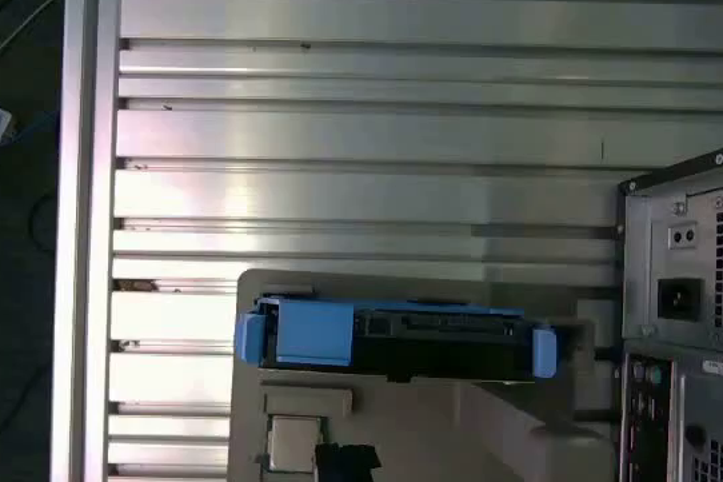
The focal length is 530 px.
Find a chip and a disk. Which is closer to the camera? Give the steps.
Chip: pixel (291, 441), depth: about 32.4 cm
Disk: pixel (398, 338), depth: about 18.9 cm
Depths: 18.9 < 32.4
Closer to the camera: disk
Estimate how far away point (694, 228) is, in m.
0.297
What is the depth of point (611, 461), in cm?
19.6
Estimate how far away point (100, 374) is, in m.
0.342
